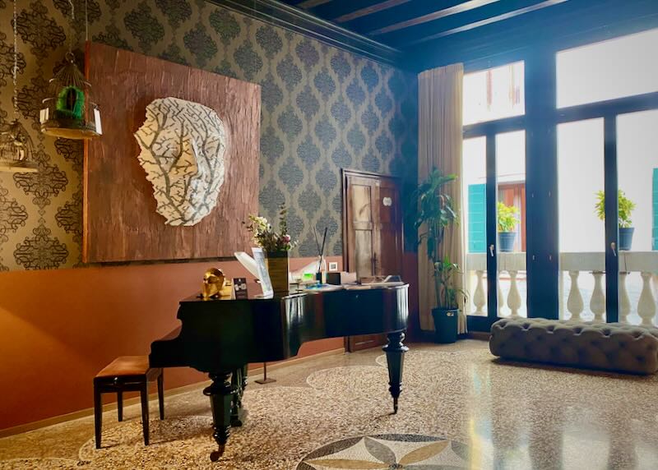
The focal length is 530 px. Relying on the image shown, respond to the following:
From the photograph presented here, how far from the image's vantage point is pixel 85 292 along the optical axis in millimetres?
3844

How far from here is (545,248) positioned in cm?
602

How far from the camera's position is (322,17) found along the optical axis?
5875 millimetres

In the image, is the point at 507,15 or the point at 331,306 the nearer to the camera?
the point at 331,306

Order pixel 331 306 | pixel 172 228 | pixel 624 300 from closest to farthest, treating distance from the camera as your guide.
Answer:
pixel 331 306, pixel 172 228, pixel 624 300

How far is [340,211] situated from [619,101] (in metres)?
3.21

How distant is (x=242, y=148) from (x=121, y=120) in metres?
1.16

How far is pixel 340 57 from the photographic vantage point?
613 cm

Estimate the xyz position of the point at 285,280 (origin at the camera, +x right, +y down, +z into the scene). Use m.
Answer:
(-0.25, 0.27, 3.10)

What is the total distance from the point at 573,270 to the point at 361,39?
143 inches

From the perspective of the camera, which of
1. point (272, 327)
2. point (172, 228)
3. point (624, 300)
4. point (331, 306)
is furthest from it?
point (624, 300)

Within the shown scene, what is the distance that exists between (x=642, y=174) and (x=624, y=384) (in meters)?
2.35

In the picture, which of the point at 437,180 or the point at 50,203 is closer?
the point at 50,203

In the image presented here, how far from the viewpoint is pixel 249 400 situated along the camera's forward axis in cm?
409

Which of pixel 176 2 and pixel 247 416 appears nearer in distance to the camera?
pixel 247 416

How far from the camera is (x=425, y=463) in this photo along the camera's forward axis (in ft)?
9.19

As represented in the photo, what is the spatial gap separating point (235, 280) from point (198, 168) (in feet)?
5.73

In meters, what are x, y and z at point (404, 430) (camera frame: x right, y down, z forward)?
(0.48, 1.24, 3.34)

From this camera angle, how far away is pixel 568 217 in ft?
19.6

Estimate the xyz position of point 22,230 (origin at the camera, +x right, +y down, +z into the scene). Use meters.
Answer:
(-2.07, -0.03, 3.57)

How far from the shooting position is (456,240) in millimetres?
6586

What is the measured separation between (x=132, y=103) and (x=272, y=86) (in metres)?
1.60

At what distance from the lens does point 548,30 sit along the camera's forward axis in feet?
19.6
